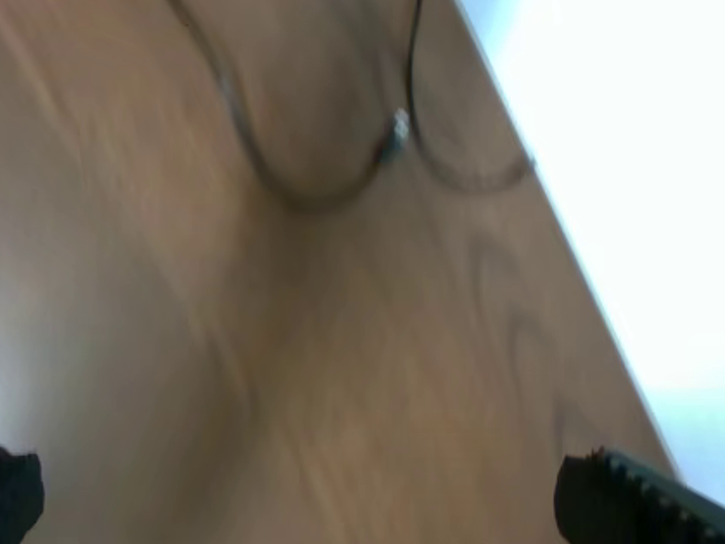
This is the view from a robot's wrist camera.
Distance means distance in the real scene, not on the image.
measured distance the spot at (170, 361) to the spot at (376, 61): 298 mm.
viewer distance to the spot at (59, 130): 359 mm.
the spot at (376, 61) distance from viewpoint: 482 mm.
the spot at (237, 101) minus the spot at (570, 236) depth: -152 mm.
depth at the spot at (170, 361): 391 mm.
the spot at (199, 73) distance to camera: 407 mm.
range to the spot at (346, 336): 462 mm.
